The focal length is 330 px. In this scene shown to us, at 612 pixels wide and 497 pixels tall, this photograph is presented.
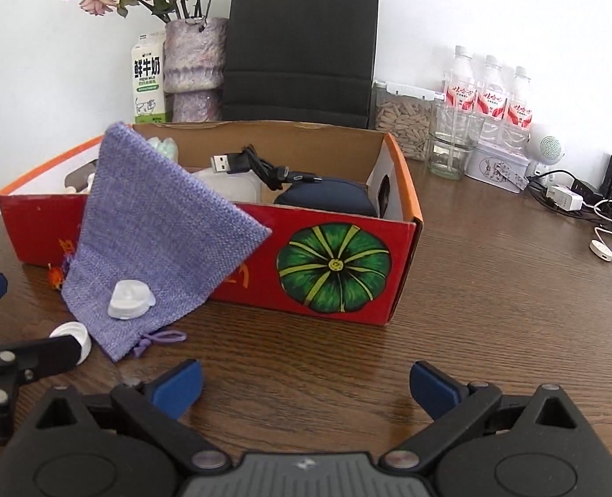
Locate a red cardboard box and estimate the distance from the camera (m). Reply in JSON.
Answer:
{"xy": [350, 285], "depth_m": 0.171}

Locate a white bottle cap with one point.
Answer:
(75,335)

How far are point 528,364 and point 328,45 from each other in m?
0.502

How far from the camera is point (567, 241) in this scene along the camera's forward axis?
0.329 m

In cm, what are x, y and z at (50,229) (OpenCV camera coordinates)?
(-18.7, -2.0, 18.7)

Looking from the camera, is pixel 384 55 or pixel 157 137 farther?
pixel 384 55

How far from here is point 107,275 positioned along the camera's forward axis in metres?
0.186

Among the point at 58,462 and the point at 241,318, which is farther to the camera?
the point at 241,318

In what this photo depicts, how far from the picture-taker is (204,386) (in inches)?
5.73

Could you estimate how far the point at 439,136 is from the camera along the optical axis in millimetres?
463

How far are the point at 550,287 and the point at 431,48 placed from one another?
48.9cm

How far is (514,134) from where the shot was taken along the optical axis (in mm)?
493

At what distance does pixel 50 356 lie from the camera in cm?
11.1

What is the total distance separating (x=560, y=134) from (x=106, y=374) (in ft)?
2.406

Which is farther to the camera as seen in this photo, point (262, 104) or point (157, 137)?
point (262, 104)

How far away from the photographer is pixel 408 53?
51.7cm

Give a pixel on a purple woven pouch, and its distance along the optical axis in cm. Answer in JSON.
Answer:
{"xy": [161, 231], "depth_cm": 16.0}

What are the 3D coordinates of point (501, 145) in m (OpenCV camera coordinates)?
(0.343, -0.193, 0.488)

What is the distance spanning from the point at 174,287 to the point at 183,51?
0.502m

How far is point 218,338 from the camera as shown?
173 mm
